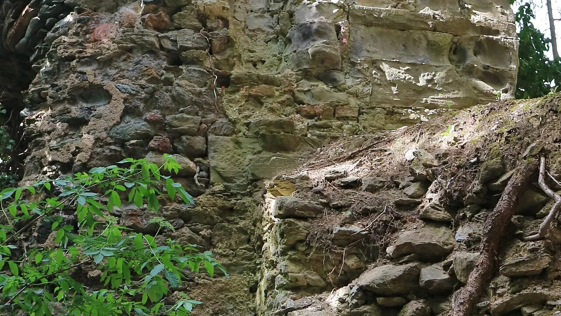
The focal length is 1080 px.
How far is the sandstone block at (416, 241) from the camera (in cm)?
511.3
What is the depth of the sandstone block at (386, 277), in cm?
508.2
